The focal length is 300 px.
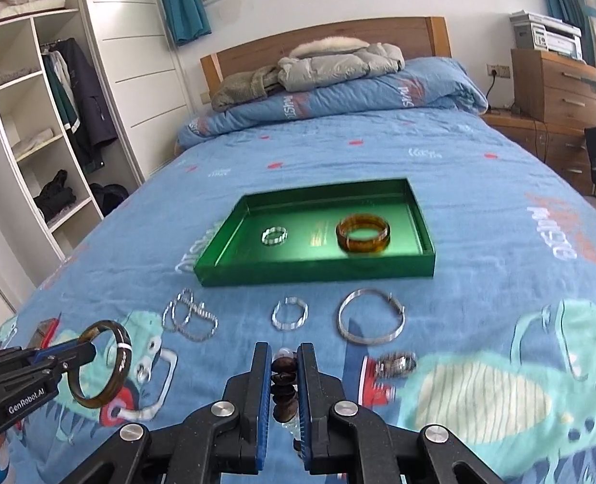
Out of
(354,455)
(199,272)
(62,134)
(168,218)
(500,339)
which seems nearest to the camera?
(354,455)

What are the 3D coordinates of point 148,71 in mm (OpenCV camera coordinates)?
(-919, -1115, 1484)

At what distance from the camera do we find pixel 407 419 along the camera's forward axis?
0.633 ft

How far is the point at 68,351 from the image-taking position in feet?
0.55

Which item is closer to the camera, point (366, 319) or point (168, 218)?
point (366, 319)

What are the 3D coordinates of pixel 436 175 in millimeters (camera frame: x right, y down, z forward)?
(282, -141, 550)

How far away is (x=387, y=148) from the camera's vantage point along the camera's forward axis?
2.440 feet

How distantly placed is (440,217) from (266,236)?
0.27m

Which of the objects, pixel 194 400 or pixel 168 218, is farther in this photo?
pixel 168 218

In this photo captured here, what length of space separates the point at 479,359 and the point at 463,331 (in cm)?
3.8

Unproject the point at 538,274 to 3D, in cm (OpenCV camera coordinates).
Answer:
(29.2, 3.0, 27.0)

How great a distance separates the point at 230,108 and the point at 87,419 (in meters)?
1.45

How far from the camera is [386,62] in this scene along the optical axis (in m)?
1.17

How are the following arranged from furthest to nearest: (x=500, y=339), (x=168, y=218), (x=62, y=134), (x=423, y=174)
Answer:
(x=62, y=134) → (x=168, y=218) → (x=423, y=174) → (x=500, y=339)

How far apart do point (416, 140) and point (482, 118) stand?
0.86 meters

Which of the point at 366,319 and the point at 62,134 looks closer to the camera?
the point at 366,319

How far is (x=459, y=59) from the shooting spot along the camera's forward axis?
137.7 cm

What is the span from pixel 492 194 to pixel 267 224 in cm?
41.1

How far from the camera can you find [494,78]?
4.490 feet

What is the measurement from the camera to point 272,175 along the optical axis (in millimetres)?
708

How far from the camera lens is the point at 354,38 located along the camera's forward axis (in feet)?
4.34

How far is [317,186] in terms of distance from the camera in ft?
1.68

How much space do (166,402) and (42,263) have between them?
51.40 inches
